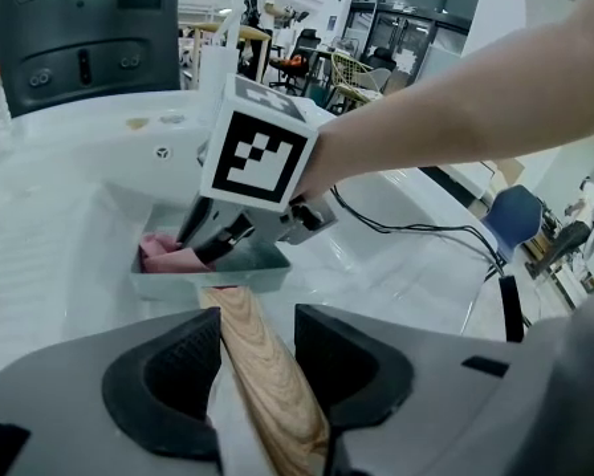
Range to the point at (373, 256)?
Somewhere near 31.1 centimetres.
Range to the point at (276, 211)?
Somewhere near 15.0 centimetres.
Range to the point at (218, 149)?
Somewhere near 10.6 centimetres.
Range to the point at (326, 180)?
Somewhere near 17.6 centimetres.
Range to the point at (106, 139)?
Somewhere near 17.1 centimetres.
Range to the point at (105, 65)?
Somewhere near 23.5 centimetres.
